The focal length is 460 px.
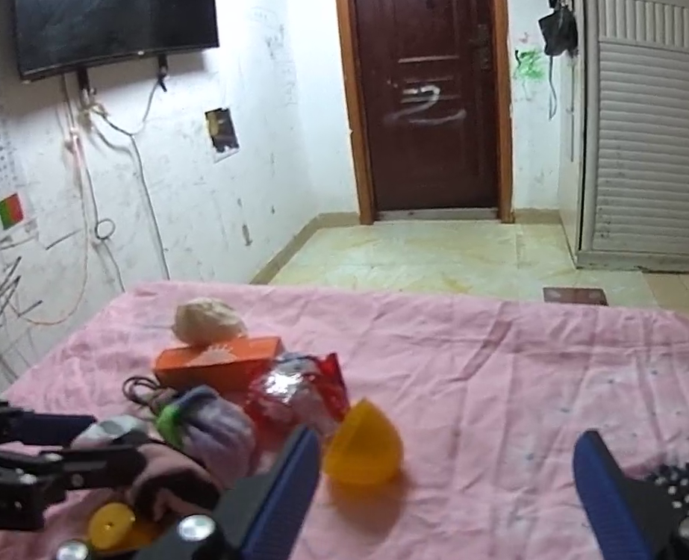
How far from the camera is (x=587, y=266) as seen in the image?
1.90 metres

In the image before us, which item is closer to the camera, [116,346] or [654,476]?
[654,476]

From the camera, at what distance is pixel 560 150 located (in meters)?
2.21

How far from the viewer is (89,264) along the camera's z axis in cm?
123.4

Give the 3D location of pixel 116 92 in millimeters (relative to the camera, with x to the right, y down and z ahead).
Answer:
(-769, -612, 1282)

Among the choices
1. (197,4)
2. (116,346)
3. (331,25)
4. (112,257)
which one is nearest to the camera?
(116,346)

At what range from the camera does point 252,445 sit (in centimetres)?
22.9

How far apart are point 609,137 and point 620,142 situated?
56 millimetres

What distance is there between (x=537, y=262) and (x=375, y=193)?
3.701ft

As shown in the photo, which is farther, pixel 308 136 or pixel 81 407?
pixel 308 136

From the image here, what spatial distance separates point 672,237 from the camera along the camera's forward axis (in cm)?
168.9

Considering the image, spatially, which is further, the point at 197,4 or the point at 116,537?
the point at 197,4

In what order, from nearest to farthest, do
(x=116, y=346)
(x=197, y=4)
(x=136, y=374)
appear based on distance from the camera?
(x=136, y=374), (x=116, y=346), (x=197, y=4)

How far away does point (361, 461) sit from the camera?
199 mm

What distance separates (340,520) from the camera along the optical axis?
19.1 cm

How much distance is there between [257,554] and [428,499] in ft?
0.45

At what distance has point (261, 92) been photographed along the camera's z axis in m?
2.19

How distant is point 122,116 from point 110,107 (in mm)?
64

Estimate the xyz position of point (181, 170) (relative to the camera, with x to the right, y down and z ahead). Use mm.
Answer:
(-635, -418, 1648)

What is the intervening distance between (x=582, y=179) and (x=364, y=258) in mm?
1131

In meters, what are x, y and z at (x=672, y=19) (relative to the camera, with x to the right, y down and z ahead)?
(1.221, -1.117, 1.280)

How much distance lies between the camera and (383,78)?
2.46 m

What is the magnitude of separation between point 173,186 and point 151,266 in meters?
0.32
